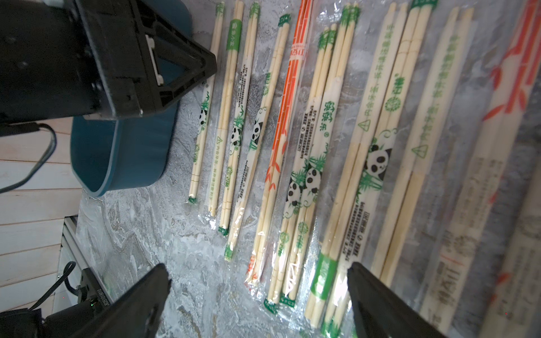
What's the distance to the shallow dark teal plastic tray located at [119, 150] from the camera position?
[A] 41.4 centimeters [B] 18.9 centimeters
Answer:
B
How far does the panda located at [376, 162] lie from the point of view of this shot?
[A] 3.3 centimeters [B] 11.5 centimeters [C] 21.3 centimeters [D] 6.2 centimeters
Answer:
B
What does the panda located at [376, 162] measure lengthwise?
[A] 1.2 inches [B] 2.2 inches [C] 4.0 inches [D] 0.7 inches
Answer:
D
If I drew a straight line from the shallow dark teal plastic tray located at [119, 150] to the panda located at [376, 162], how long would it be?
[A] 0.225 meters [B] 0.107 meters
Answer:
A
